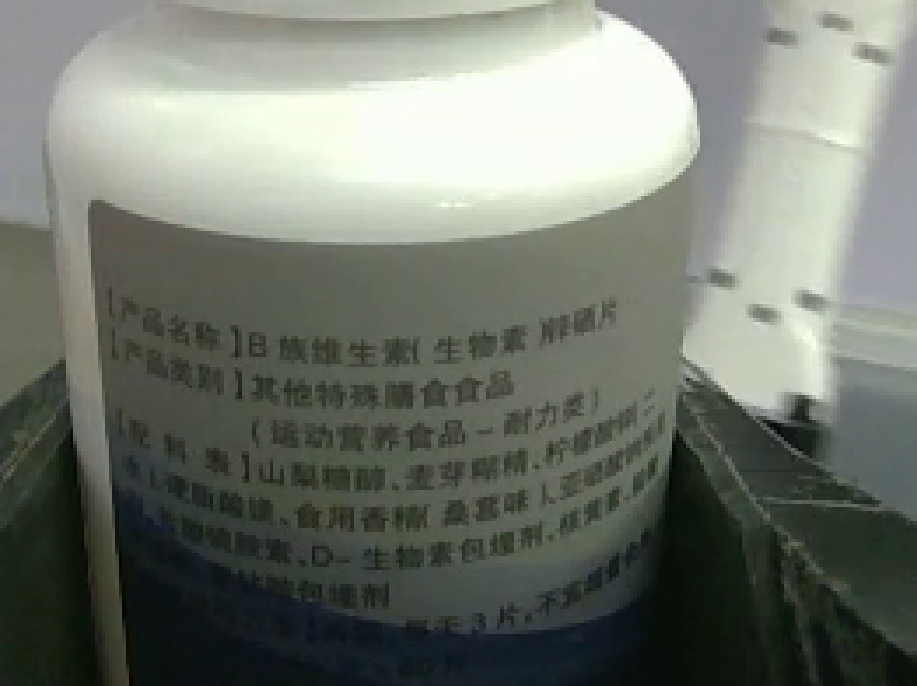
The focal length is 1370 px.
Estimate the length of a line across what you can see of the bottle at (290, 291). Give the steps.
Actual size: about 4.6 cm
Edges: (57, 274), (682, 320)
Size in pixels = sqrt((682 - 57)^2 + (320 - 274)^2) = 627 px
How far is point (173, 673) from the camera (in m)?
0.103
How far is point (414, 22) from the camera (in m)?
0.086
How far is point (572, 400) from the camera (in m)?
0.093
